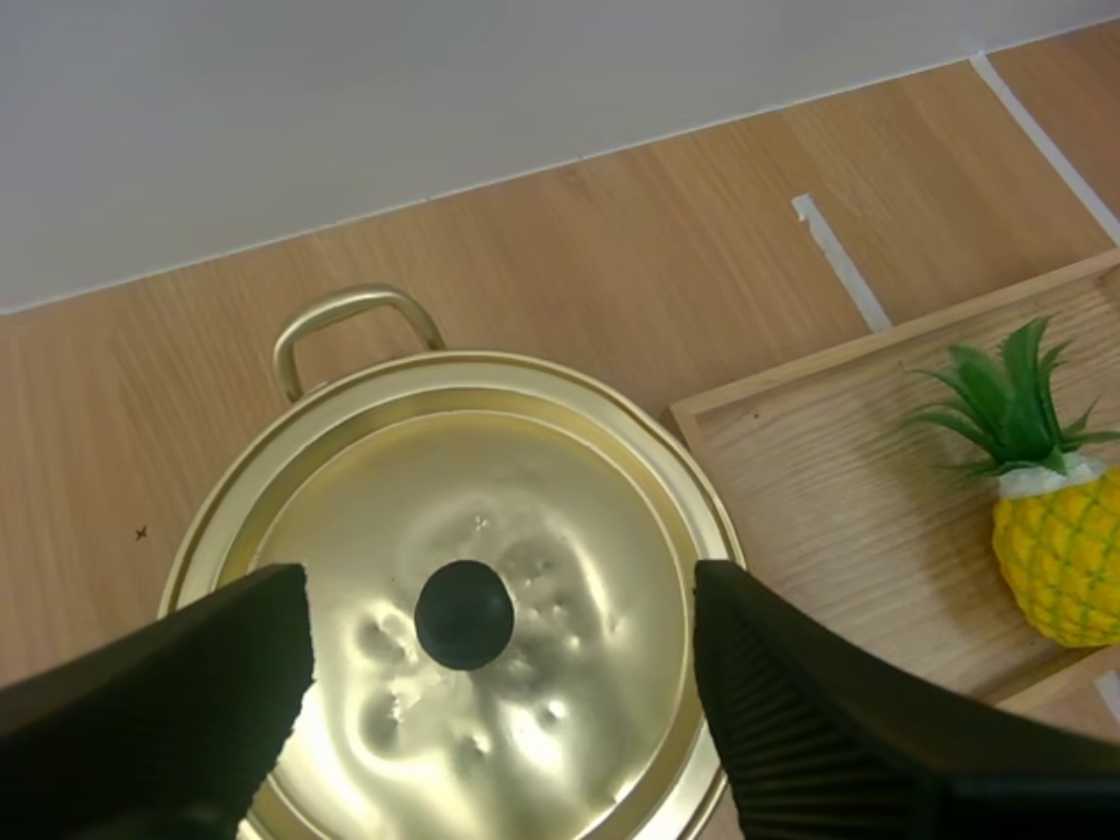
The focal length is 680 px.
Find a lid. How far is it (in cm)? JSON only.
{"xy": [496, 525], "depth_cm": 20.4}
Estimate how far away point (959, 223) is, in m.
0.365
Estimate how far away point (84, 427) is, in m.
0.277
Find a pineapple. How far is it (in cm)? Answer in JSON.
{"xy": [1056, 541], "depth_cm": 24.5}
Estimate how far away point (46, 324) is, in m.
0.291
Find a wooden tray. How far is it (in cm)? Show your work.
Position in the image: (868, 534)
Edge pixels: (893, 329), (1019, 689)
Size in the image = √((1019 − 893)² + (689 − 329)²) = 381 px
Physical size ≈ 15.6 cm
Depth = focal length × physical size ÷ size in the image = 680 × 15.6 ÷ 381 = 27.8 cm
